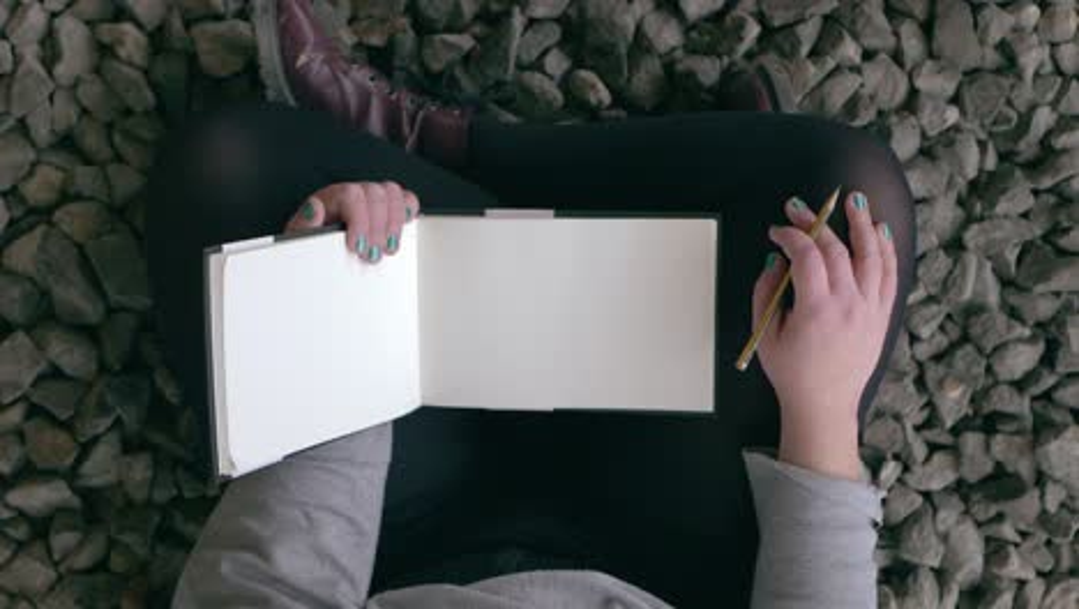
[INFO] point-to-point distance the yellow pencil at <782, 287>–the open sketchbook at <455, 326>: 0.2 meters
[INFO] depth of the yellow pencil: 1.0 meters
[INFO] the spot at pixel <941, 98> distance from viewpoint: 1.3 meters
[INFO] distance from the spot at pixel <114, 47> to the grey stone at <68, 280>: 0.2 meters
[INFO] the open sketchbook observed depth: 1.0 meters
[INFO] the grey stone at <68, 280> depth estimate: 1.3 meters
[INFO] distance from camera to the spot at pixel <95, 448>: 1.3 meters
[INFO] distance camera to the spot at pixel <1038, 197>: 1.3 meters
